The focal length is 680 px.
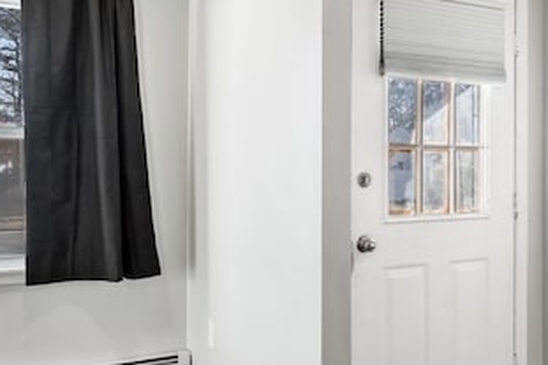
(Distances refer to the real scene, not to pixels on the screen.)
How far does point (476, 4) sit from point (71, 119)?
199cm

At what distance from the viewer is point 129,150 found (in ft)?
11.4

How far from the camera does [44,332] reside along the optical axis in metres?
3.45

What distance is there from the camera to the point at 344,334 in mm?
2384

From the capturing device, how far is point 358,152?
280 centimetres

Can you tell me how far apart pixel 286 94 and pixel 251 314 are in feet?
3.23

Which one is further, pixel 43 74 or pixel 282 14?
pixel 43 74

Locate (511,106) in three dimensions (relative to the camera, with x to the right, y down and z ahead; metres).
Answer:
(1.12, -0.36, 3.10)

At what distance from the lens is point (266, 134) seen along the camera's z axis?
9.18 feet

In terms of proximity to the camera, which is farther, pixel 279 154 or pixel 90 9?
pixel 90 9

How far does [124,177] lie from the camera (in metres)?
3.46

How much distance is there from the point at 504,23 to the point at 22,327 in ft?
8.91

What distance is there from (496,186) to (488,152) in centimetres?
16

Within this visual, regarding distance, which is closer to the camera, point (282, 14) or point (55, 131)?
point (282, 14)

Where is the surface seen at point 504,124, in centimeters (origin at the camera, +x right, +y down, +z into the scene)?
(108, -27, 309)

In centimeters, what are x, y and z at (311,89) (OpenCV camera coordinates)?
(14, -33, 242)

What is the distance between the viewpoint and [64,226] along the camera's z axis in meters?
3.37

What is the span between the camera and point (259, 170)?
113 inches

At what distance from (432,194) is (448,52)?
0.63 meters

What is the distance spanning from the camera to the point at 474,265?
3.02 m

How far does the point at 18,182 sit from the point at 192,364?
1.28 meters
